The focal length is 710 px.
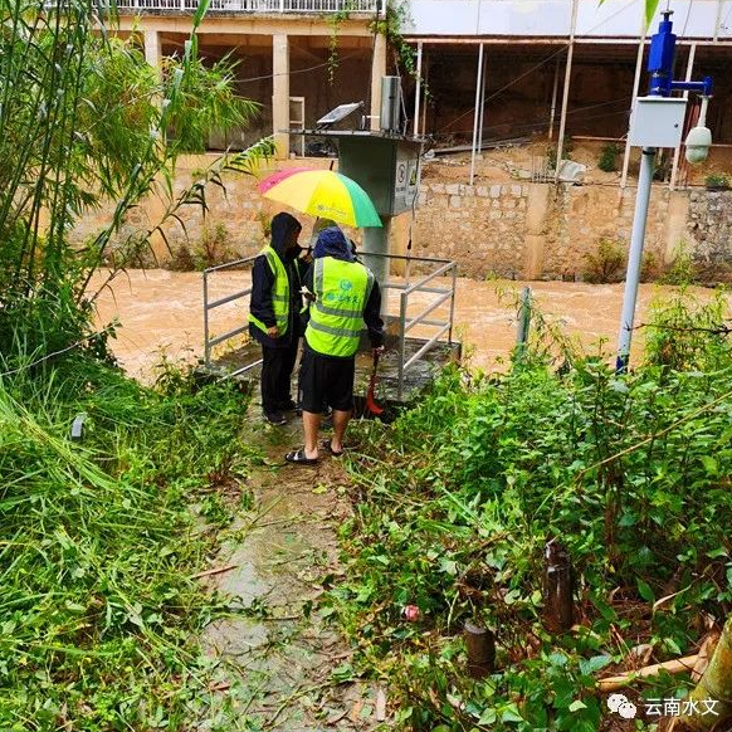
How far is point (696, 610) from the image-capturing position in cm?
242

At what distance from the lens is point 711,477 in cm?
265

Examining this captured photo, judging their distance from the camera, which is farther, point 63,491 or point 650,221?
point 650,221

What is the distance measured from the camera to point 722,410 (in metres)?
2.71

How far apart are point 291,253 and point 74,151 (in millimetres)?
1893

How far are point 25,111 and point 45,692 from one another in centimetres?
390

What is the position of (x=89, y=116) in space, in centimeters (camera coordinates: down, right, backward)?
(-212, -234, -599)

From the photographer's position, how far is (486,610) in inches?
112

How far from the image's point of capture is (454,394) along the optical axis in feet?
16.8

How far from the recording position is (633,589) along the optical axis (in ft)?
8.99

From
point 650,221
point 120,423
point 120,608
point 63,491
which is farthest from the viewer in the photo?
point 650,221

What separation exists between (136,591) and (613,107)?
19907 millimetres

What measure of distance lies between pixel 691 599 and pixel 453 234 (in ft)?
47.7

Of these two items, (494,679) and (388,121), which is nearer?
(494,679)

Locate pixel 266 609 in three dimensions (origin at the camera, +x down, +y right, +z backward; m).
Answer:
(1.11, -0.46, -3.23)

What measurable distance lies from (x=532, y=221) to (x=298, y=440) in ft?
40.7

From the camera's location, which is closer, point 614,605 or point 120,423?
point 614,605

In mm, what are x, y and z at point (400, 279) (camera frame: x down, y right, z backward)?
(-1982, 796, -16226)

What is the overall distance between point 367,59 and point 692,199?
930 cm

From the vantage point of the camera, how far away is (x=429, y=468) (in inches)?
163

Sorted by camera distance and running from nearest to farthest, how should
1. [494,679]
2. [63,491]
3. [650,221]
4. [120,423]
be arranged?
[494,679]
[63,491]
[120,423]
[650,221]

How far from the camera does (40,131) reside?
15.4ft

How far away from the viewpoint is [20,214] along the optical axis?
507 centimetres
